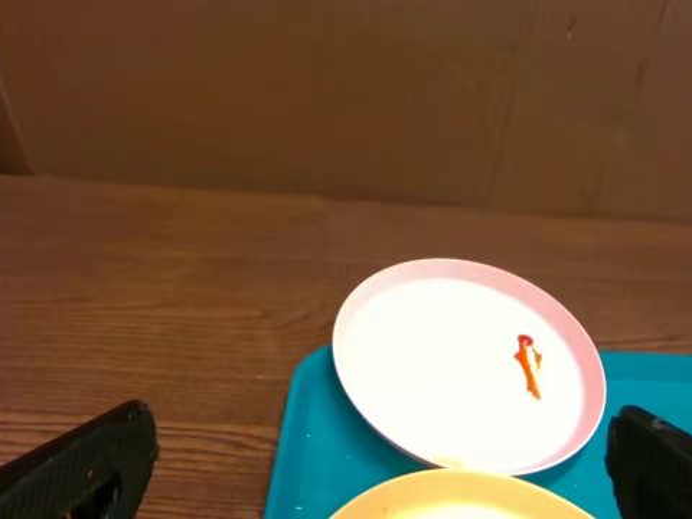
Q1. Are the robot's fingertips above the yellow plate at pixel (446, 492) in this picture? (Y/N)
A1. Y

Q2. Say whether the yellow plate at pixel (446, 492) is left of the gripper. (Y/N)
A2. N

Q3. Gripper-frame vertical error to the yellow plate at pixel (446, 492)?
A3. 14.6 centimeters down

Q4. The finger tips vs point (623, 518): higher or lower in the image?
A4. higher

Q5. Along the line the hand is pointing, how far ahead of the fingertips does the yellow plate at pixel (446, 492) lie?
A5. 9.6 centimeters

